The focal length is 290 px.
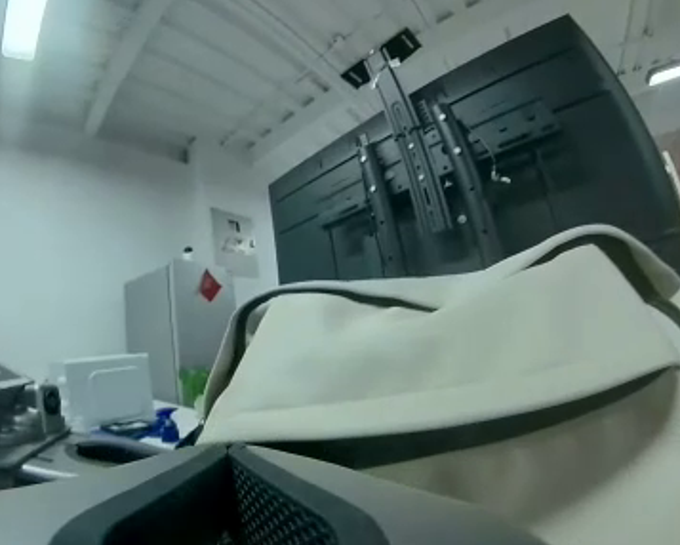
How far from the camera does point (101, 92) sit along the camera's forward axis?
1.307m

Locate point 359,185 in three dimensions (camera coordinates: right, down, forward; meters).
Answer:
(0.061, -0.247, 0.850)

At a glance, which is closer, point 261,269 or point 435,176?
point 435,176

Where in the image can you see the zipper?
(423, 303)

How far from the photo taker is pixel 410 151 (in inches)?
29.46

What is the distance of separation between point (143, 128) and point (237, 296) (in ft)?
5.592

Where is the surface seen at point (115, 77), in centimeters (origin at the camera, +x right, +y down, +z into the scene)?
(-128.3, -131.5, 127.0)

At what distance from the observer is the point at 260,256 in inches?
103.03

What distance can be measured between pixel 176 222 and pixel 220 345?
116.7 cm

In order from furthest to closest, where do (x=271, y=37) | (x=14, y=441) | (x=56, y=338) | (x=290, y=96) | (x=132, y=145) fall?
(x=290, y=96) → (x=132, y=145) → (x=271, y=37) → (x=56, y=338) → (x=14, y=441)

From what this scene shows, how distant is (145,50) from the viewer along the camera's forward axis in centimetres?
138.9

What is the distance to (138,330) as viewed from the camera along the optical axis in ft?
4.654

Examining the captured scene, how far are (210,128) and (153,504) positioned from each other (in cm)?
289.4

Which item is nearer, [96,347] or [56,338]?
[56,338]

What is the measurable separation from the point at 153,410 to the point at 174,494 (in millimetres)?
1033

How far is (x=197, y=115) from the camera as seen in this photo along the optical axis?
213.8 centimetres

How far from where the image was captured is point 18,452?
2.52 inches

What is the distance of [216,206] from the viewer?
7.648ft
